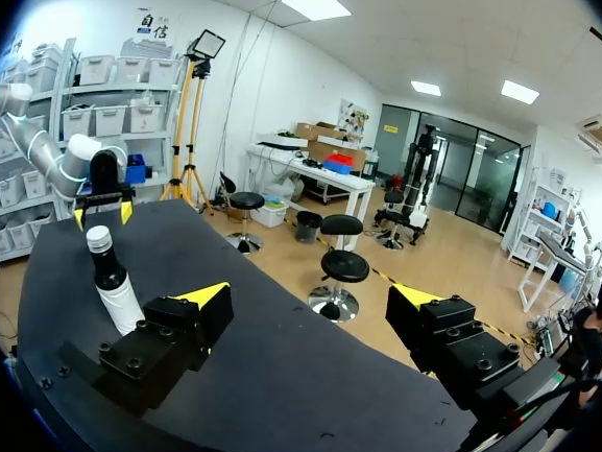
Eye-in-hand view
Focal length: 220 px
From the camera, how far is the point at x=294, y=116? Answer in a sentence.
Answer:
The point at x=294, y=116 appears at a camera distance of 3.01 m.
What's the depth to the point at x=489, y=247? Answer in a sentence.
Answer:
Relative to the camera, the point at x=489, y=247 sits at a depth of 2.84 m.
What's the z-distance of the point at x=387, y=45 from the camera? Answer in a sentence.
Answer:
The point at x=387, y=45 sits 2.02 m from the camera.
